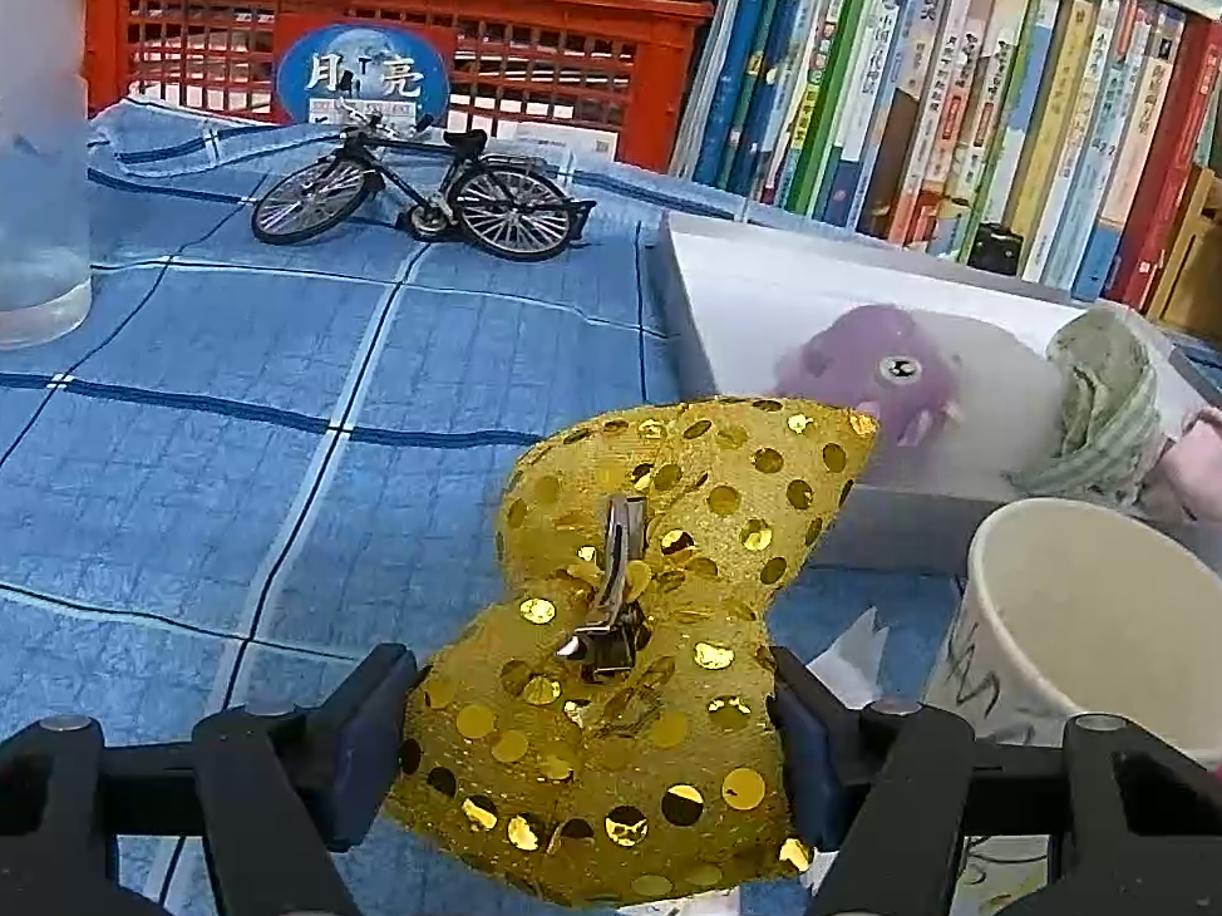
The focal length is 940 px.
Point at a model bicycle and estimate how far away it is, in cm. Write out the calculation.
Pixel: (501, 205)
Endpoints: (281, 179), (573, 199)
Size in pixels = sqrt((573 - 281)**2 + (199 - 179)**2) = 293 px
True size ~ 15.8 cm
Depth = focal length * true size / size in pixels = 940 * 15.8 / 293 = 50.7 cm
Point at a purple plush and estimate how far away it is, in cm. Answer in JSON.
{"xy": [877, 364], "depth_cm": 32.9}
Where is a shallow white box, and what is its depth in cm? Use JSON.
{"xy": [744, 290], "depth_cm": 46.0}
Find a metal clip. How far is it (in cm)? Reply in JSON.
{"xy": [605, 646], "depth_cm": 13.4}
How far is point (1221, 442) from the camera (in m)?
0.328
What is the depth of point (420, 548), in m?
0.273
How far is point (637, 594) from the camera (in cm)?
14.3
